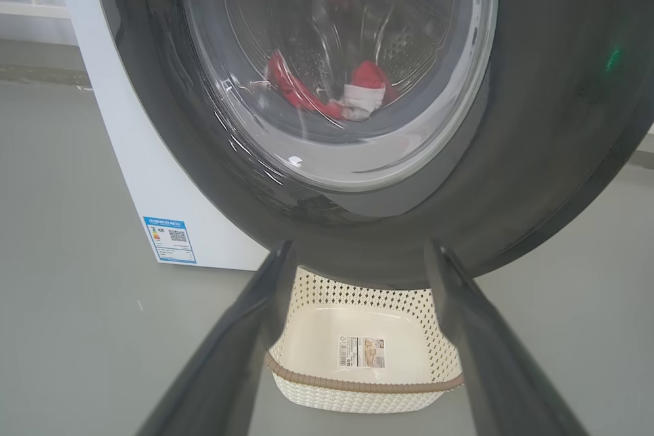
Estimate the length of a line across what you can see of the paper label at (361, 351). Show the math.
Real size ≈ 7.8 cm
Opposite edges: (338, 350), (385, 353)
Apparent size = sqrt((385 - 338)^2 + (353 - 350)^2) = 47 px
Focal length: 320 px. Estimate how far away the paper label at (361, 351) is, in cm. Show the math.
Distance from the camera = focal length * real size / apparent size = 320 * 7.8 / 47 = 53.1 cm
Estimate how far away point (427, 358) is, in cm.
53.5
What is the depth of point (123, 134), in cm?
43.1
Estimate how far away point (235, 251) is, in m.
0.586
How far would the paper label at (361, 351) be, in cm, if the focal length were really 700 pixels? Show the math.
Distance from the camera = focal length * real size / apparent size = 700 * 7.8 / 47 = 116.2 cm
